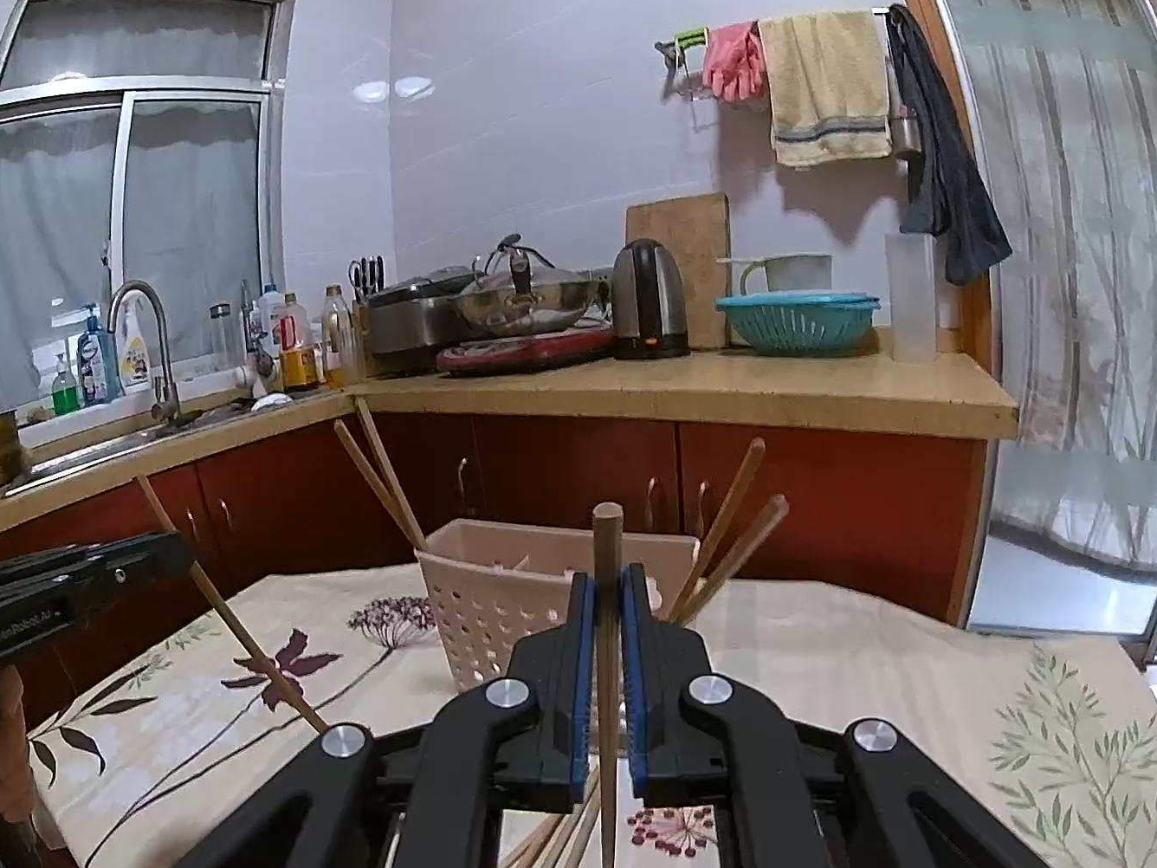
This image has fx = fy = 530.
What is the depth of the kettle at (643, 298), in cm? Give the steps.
Physical span ≈ 13.8 cm
Opposite edges: (611, 299), (684, 297)
Apparent span = √((684 - 611)² + (299 - 297)²) = 73 px
Distance = focal length · physical span / apparent span = 530 · 13.8 / 73 = 100.2 cm
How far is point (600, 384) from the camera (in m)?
0.732
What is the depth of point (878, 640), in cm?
41.3
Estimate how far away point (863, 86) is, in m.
0.767
